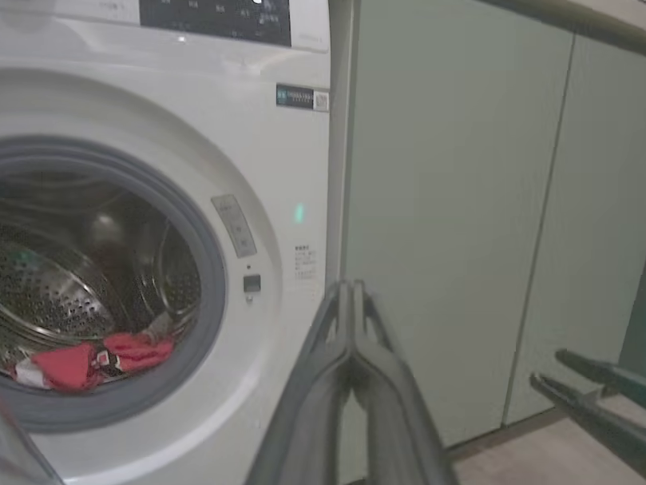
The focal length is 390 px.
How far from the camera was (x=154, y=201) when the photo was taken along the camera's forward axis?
1.525 ft

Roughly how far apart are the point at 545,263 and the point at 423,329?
12.00 inches

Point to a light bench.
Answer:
(571, 4)

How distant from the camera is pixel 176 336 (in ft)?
1.884

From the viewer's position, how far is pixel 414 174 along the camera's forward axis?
0.574m

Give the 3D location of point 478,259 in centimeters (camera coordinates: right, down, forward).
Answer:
(27.3, 2.9, 66.3)

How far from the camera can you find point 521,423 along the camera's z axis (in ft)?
2.752

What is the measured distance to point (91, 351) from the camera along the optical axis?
1.827ft

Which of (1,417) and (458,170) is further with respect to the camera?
(458,170)

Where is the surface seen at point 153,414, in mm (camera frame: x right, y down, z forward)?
(-224, 228, 521)

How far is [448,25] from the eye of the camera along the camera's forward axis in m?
0.541

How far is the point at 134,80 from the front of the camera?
0.417 m

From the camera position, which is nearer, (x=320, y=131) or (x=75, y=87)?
(x=75, y=87)

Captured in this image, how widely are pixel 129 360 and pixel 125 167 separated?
28.2 cm

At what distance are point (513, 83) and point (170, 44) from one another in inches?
19.38

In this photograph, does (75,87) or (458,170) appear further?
(458,170)

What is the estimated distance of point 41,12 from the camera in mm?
380

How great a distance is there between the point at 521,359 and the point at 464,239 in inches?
13.54
